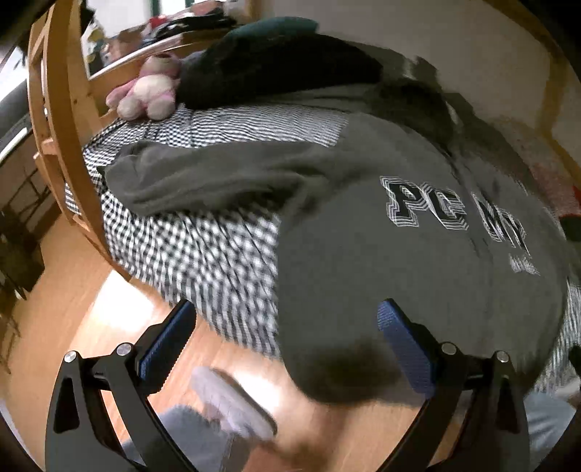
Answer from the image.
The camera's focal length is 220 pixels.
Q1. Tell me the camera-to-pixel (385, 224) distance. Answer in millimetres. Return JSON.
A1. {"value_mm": 287}

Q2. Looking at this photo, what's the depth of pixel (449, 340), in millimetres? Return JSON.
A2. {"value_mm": 233}

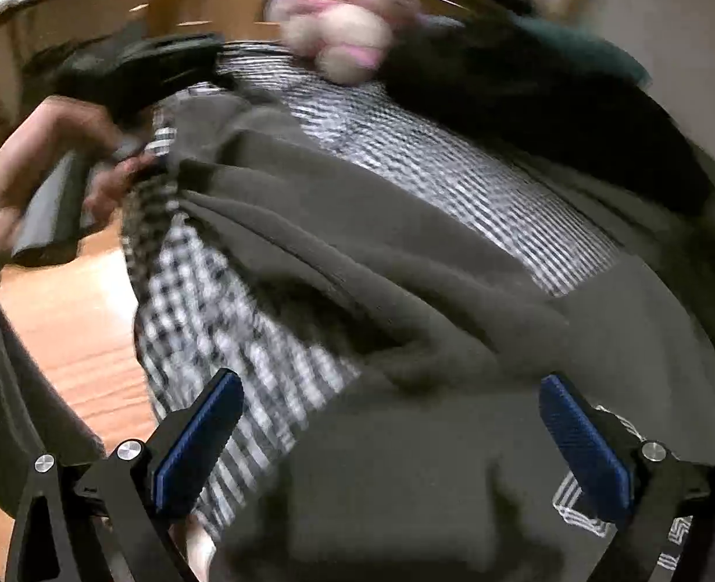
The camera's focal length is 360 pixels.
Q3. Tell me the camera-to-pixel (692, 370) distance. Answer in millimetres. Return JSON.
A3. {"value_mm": 206}

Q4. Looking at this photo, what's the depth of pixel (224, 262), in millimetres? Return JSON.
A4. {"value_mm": 234}

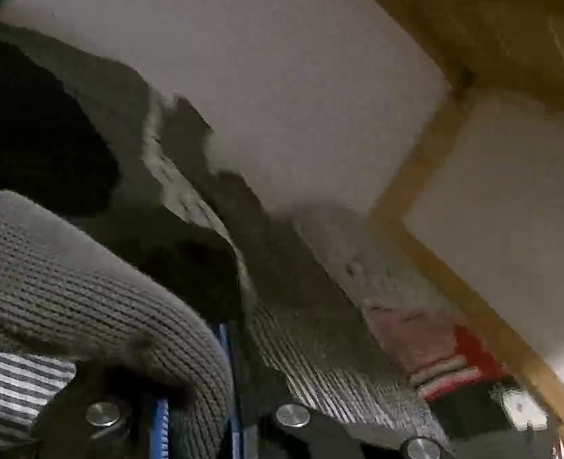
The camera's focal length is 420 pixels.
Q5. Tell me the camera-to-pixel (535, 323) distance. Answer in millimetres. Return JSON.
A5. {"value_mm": 1127}

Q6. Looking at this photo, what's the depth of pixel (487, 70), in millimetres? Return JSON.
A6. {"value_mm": 1344}

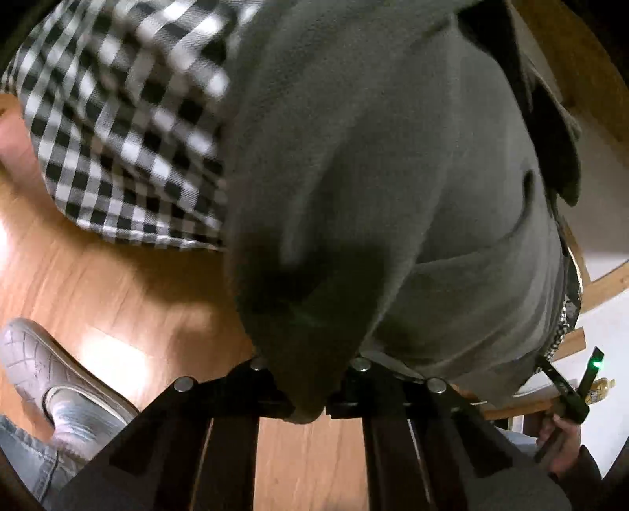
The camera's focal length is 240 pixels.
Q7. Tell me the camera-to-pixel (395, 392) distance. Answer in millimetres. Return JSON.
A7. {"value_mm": 66}

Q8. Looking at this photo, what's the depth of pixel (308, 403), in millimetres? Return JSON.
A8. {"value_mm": 70}

